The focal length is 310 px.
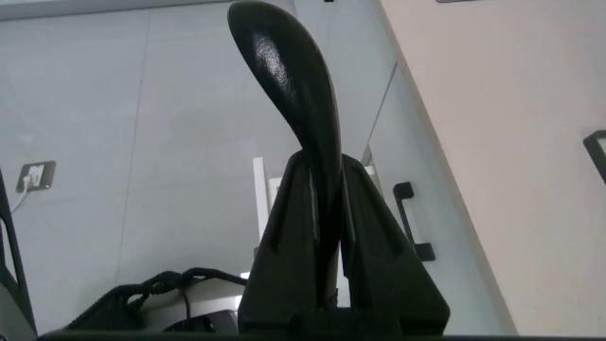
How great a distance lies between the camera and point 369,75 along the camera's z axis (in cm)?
50.3

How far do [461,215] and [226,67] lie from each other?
1.306m

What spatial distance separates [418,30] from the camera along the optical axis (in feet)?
1.228

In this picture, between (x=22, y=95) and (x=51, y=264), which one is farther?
(x=22, y=95)

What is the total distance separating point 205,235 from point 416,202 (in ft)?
2.740

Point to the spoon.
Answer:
[294,85]

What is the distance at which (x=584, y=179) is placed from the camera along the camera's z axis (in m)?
0.289

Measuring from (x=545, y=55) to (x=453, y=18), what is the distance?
11.7 centimetres

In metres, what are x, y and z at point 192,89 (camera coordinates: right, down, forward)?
(-0.472, -0.342, 1.341)

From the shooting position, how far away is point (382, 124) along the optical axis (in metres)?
0.477

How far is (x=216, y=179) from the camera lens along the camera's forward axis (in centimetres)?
114.5

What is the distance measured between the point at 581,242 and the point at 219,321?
73.2 cm

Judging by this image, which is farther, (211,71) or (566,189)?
(211,71)

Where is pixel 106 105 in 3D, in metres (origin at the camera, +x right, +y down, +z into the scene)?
(-0.844, -0.272, 1.334)

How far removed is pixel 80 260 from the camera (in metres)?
1.051

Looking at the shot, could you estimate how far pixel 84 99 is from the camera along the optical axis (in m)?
1.355

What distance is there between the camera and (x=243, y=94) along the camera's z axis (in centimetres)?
130.8

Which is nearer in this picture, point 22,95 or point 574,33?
point 574,33
